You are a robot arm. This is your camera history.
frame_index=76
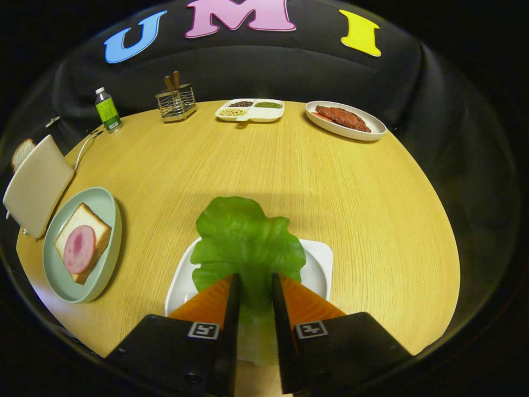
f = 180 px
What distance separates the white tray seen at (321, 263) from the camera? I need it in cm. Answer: roughly 15.4 cm
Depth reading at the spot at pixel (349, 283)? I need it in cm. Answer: roughly 15.2 cm
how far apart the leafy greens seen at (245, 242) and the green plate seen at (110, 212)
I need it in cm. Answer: roughly 20.4 cm
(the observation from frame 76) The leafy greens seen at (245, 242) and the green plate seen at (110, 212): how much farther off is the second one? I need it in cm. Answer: roughly 2.7 cm
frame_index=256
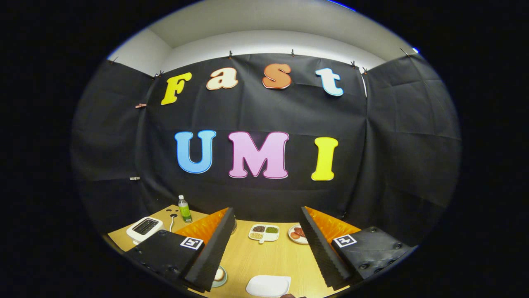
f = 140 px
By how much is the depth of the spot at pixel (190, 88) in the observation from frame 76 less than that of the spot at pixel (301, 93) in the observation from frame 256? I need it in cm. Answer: 40.2 cm
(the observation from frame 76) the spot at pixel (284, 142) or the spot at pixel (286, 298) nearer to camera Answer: the spot at pixel (286, 298)
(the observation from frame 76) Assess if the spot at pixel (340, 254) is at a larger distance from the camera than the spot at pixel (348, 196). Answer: no
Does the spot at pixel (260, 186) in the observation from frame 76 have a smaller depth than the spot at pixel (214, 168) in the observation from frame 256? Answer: yes
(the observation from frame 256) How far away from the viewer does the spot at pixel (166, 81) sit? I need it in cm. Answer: roughly 81.4 cm
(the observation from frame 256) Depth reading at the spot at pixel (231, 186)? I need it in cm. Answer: roughly 82.4 cm
